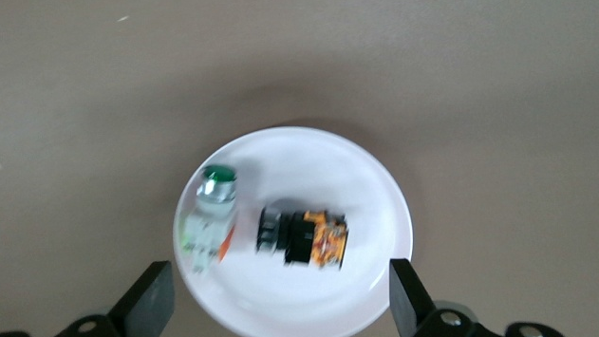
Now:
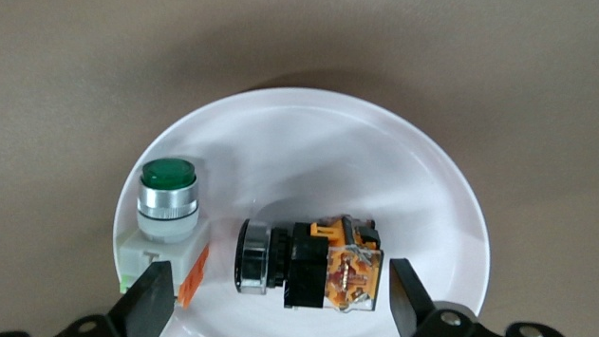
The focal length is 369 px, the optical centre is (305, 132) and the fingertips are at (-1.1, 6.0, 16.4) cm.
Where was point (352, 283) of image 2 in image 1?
[328, 250]
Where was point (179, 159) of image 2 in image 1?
[225, 166]
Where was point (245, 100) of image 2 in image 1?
[271, 132]
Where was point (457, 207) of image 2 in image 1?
[395, 208]
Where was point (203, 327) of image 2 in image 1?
[226, 282]
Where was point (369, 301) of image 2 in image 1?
[338, 262]
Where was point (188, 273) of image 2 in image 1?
[225, 239]
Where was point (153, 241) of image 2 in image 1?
[206, 216]
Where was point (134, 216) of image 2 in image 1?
[194, 199]
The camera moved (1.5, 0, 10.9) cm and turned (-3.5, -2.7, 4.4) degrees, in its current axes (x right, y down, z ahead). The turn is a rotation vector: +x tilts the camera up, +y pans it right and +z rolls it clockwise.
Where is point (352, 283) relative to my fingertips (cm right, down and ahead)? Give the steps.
Match in image 1: (328, 250)
Lens distortion: small
Without the rotation = (328, 250) rotated by (3.5, 2.7, -4.4) degrees = (353, 223)
Parallax in y = 223 - 283 = -60 px
Pixels from centre = 223 - 132 = 91 px
Depth = (focal length × move down - pixels from centre × move ahead) / parallax = (369 × 0 - 91 × 10.9) / (-60) = (0 - 991.9) / (-60) = -991.9 / (-60) = 16.5 cm
Right of the camera = (x - centre x) × depth / focal length = (352 - 305) × 16.5 / 369 = 2.1 cm
Down from the camera = (y - centre y) × depth / focal length = (283 - 132) × 16.5 / 369 = 6.8 cm
Offset = (right, down, depth) - fingertips = (2.1, 6.8, 16.5) - (-1.1, 6.0, 16.4) = (3.2, 0.8, 0.1) cm
Between the fingers? maybe
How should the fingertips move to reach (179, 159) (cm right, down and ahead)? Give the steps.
Match in image 1: (225, 166)
Lens distortion: small
Without the rotation = (225, 166) rotated by (3.5, 2.7, -4.4) degrees = (245, 148)
Parallax in x = 245 - 179 = 66 px
Pixels from centre = 245 - 305 = -60 px
Depth = (focal length × move right - pixels from centre × move ahead) / parallax = (369 × 1.5 - (-60) × 10.9) / 66 = (553.5 - (-654)) / 66 = 1207.5 / 66 = 18.3 cm
Right of the camera = (x - centre x) × depth / focal length = (179 - 305) × 18.3 / 369 = -6.2 cm
Down from the camera = (y - centre y) × depth / focal length = (159 - 132) × 18.3 / 369 = 1.3 cm
Offset = (right, down, depth) - fingertips = (-6.2, 1.3, 18.3) - (-1.1, 6.0, 16.4) = (-5.1, -4.7, 1.9) cm
Between the fingers? no
